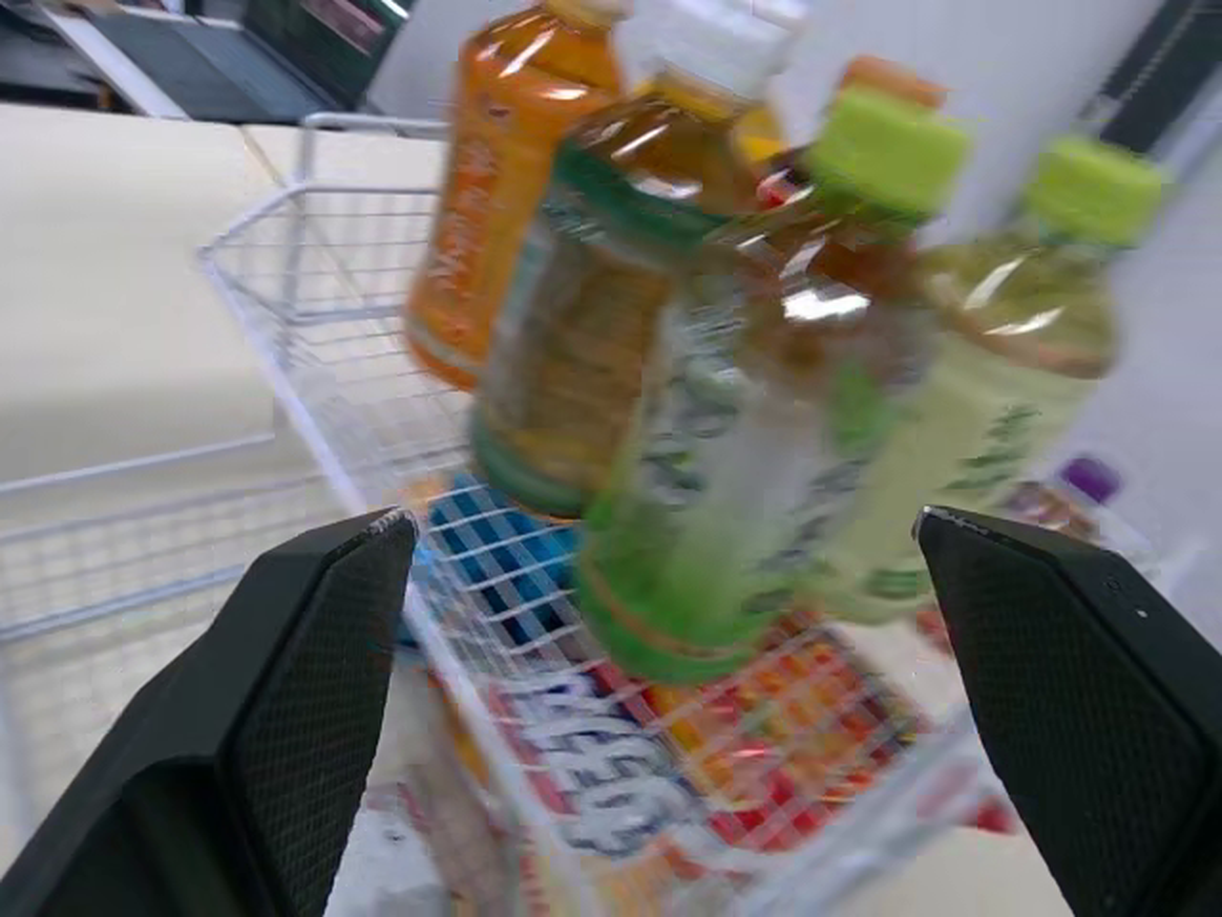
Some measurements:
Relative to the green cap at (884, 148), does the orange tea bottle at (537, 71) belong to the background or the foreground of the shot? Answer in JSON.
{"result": "the background"}
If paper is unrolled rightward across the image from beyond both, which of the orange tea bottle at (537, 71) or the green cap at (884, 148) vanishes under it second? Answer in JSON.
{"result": "the green cap"}
